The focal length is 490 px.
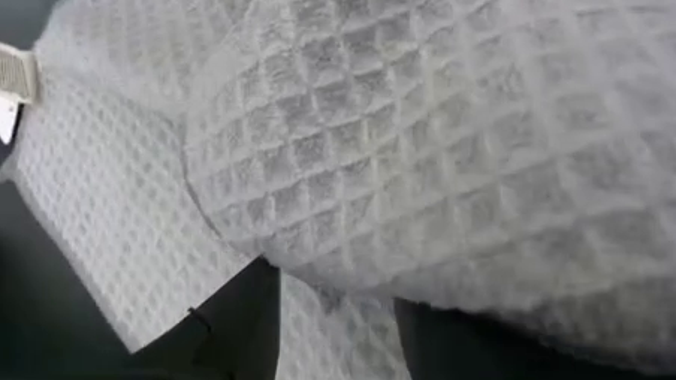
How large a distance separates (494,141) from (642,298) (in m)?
0.03

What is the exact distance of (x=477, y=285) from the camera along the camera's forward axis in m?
0.08

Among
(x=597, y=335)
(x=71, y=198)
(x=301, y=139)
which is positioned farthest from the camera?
(x=71, y=198)

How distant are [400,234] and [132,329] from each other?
148 mm

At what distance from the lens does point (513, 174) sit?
0.248 feet

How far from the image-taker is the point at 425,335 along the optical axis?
0.284ft

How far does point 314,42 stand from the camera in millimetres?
94

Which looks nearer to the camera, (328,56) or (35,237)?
(328,56)

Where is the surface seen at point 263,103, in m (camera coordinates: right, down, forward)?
(-0.015, -0.017, 0.096)

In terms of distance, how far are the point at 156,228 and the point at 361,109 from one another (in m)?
0.11

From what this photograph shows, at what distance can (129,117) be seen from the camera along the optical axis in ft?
0.58

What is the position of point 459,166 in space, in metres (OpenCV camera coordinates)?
(0.019, -0.004, 0.080)

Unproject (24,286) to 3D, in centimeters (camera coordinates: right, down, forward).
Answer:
(-16.3, 5.0, 23.7)

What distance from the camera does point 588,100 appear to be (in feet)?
0.25

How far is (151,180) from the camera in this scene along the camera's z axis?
0.17 m

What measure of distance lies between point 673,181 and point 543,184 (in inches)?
0.62

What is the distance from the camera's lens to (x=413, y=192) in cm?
8.3

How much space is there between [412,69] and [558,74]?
0.02m

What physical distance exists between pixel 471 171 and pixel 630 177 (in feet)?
0.07

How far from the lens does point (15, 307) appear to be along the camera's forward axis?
0.798 ft

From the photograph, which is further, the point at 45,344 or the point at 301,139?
the point at 45,344

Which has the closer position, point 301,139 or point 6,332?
point 301,139

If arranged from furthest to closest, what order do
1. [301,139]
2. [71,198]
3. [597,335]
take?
[71,198], [301,139], [597,335]
